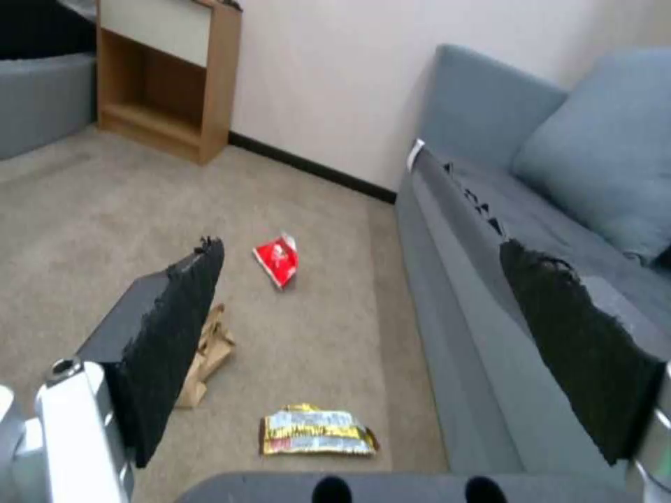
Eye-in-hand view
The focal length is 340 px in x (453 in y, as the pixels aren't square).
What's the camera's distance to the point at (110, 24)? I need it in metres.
It's 1.16 m away.
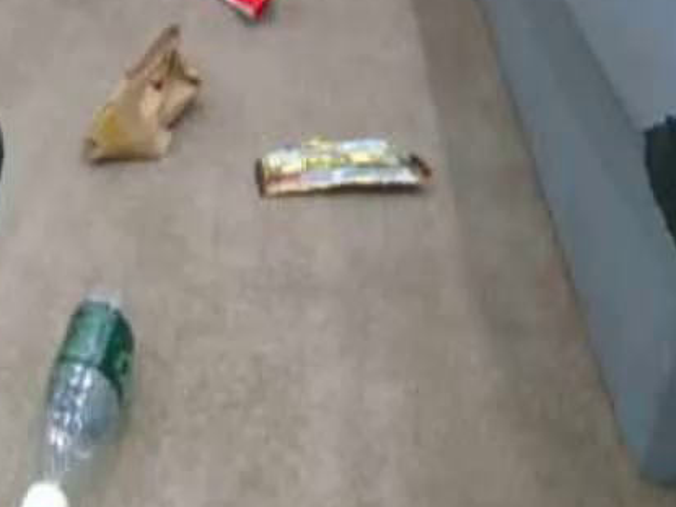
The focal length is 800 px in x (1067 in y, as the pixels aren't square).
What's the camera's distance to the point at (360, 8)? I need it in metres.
It's 1.31 m away.
